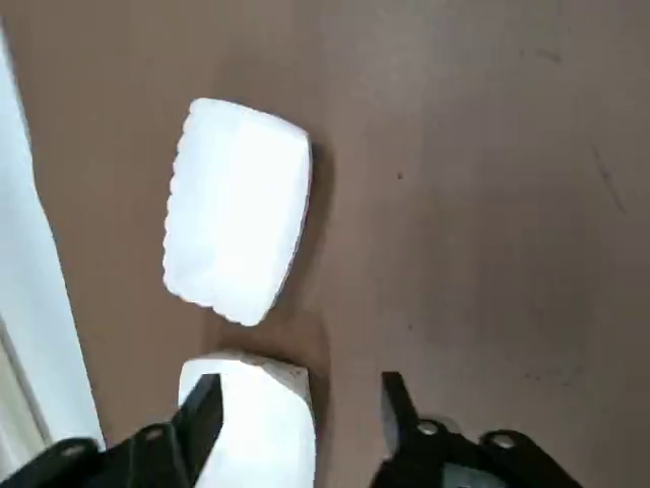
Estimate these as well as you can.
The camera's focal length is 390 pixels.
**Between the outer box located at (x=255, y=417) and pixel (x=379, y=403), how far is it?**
0.09m

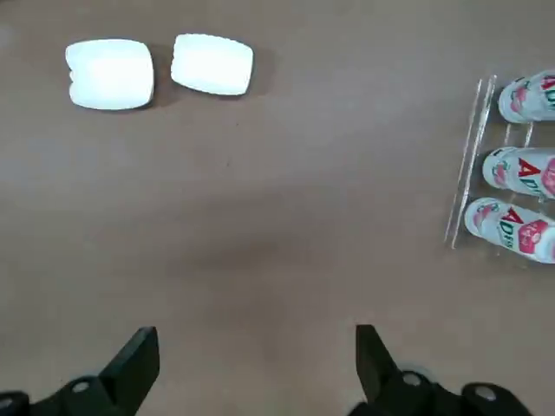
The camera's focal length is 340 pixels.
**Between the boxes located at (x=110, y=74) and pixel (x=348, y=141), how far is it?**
0.42m

